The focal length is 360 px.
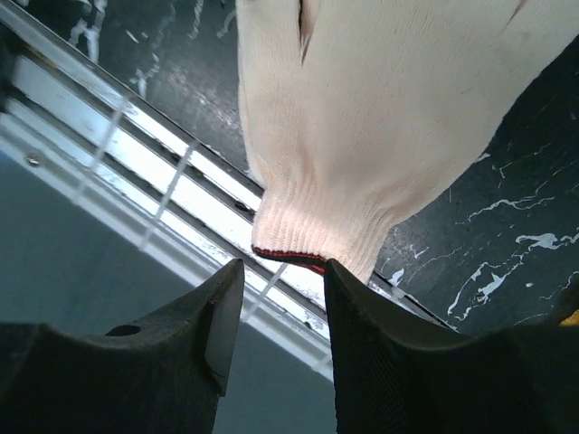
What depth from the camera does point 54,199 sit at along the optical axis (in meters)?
0.25

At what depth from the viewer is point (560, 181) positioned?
0.604 ft

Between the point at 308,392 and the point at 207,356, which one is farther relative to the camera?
the point at 308,392

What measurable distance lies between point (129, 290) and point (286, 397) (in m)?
0.15

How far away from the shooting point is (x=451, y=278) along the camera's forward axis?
22.0 centimetres

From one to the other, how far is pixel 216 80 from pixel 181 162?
0.182 ft

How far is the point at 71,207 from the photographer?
0.25 m

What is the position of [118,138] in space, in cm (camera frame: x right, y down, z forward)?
(-10.9, -5.2, 22.3)

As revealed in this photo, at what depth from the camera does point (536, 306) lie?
0.710ft

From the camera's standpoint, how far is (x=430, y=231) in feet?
0.69

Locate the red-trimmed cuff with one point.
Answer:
[312,227]

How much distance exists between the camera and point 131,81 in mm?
206

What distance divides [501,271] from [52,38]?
299 millimetres

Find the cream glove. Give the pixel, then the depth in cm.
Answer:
[362, 118], 17.4 cm

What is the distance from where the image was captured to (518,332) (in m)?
0.03

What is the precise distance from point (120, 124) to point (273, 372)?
0.21m

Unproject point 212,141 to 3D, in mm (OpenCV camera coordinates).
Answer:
(-47, -48, 213)

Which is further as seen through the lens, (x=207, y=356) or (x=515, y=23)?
(x=515, y=23)

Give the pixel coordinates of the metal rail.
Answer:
[137,136]

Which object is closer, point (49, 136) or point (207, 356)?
point (207, 356)
